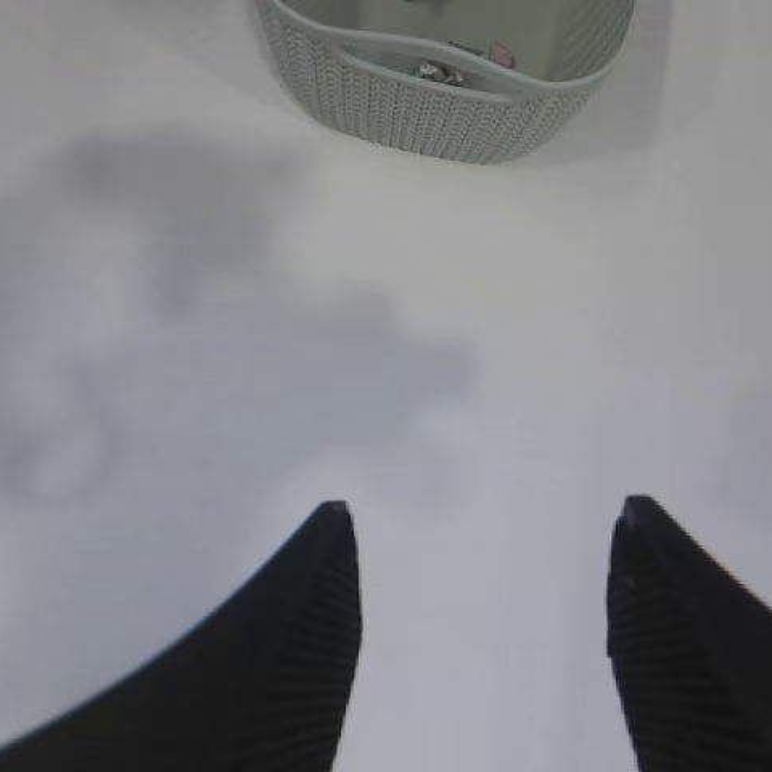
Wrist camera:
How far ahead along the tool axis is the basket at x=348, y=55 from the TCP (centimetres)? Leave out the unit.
21.2
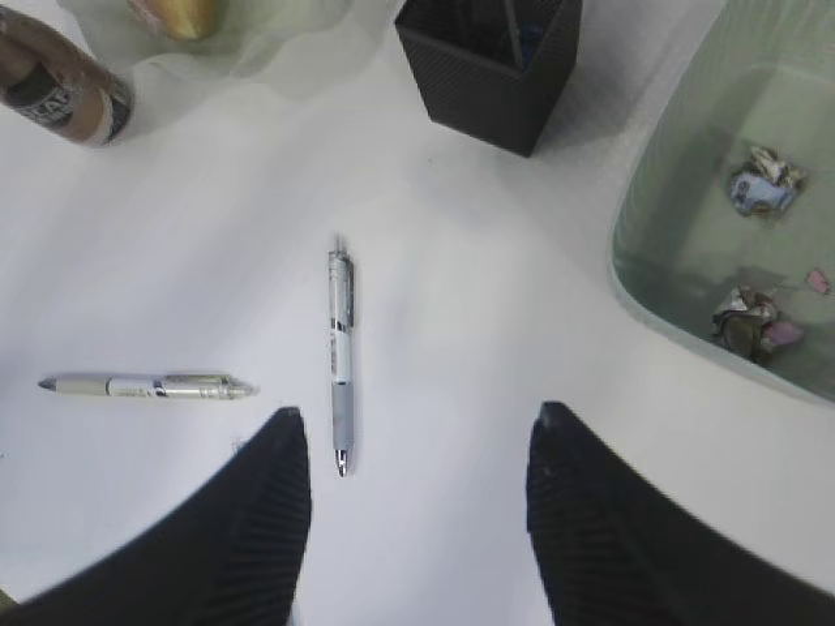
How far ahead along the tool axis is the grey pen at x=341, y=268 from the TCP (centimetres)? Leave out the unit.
27.6
